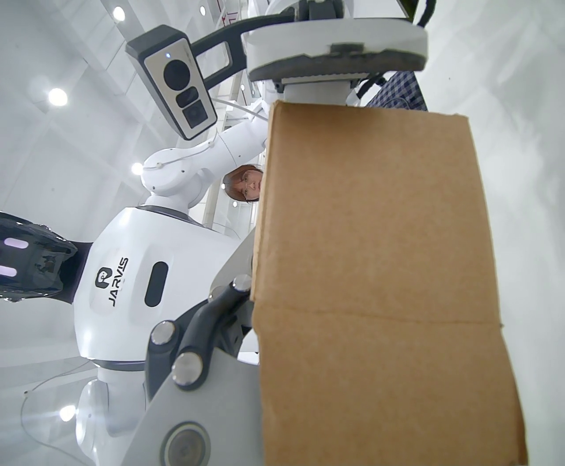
Identify whichever of pixel (x=76, y=246) and pixel (x=223, y=347) lies farther from the camera.
Pixel (x=76, y=246) is farther.

Identify whichever of pixel (x=50, y=256) and pixel (x=112, y=109) lies farther from the camera.
Pixel (x=112, y=109) is farther.

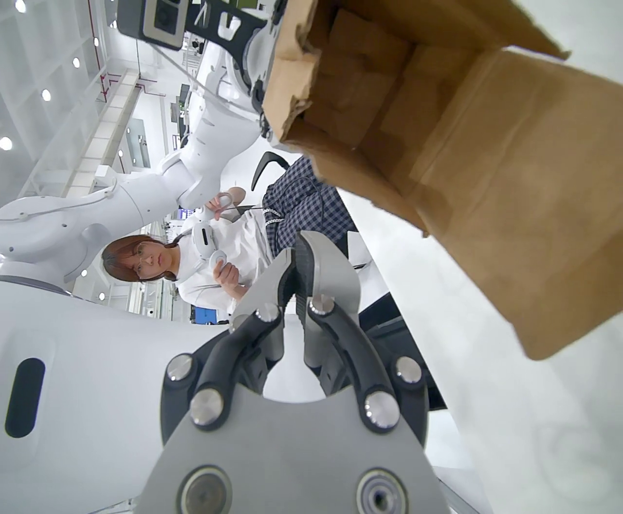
Identify whichever of pixel (x=271, y=348) and pixel (x=139, y=192) lies farther from the camera.
Pixel (x=139, y=192) is farther.

Identify whichever of pixel (x=161, y=139) and pixel (x=163, y=267) lies farther from the camera.
Pixel (x=161, y=139) is farther.

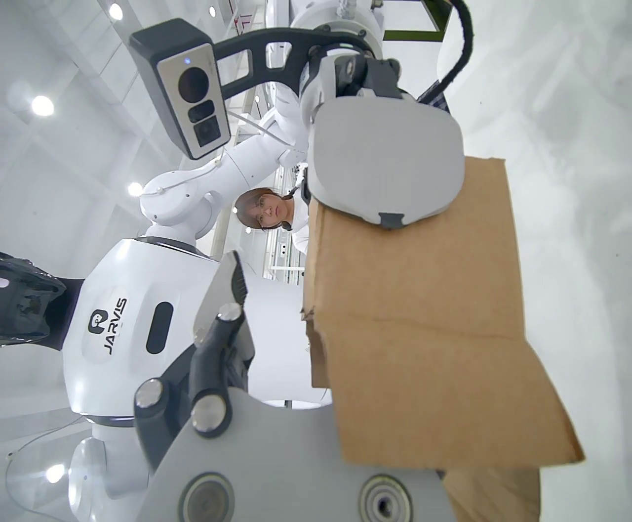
Identify whichever of pixel (x=425, y=227) and pixel (x=193, y=63) lies farther from the camera.
Pixel (x=193, y=63) is farther.

Identify whichever of pixel (x=455, y=160) and pixel (x=514, y=112) lies farther from the camera.
Pixel (x=514, y=112) is farther.

